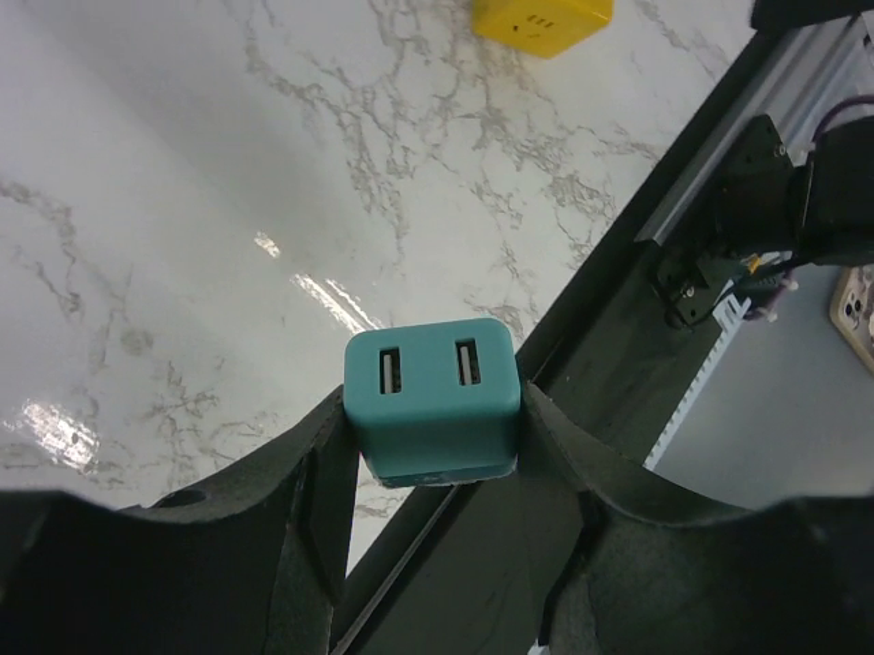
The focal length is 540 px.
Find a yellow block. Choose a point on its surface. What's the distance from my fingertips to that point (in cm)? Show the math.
Where the fingertips would meet: pixel (439, 396), depth ~ 14.9 cm
Yellow block: pixel (544, 21), depth ~ 30.2 cm
Forward = object depth - fingertip depth = 30.2 - 14.9 = 15.3 cm
Right of the fingertips ~ 5.8 cm
Down from the fingertips ~ -19.4 cm
Distance = sqrt(forward**2 + right**2 + down**2) = sqrt(15.3**2 + 5.8**2 + (-19.4)**2) = 25.4 cm
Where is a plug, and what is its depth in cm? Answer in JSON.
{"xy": [433, 401], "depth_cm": 11.8}
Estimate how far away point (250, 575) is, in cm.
6.0
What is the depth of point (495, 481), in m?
0.347
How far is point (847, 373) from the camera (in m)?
0.561
